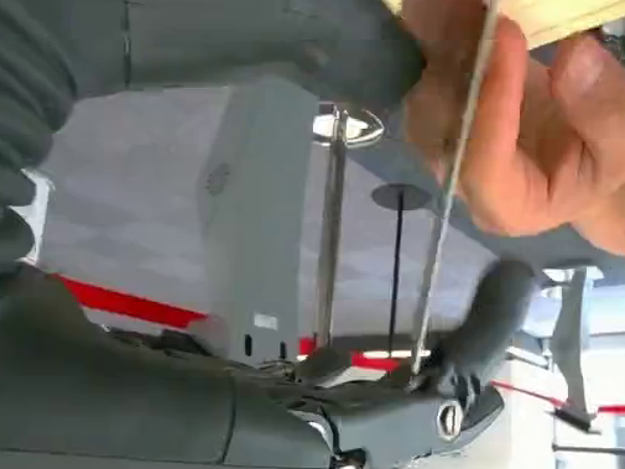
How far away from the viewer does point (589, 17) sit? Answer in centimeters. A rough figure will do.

42 centimeters

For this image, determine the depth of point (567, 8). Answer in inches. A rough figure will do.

17 inches

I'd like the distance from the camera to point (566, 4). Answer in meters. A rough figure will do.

0.42 meters

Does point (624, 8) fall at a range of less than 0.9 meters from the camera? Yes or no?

Yes

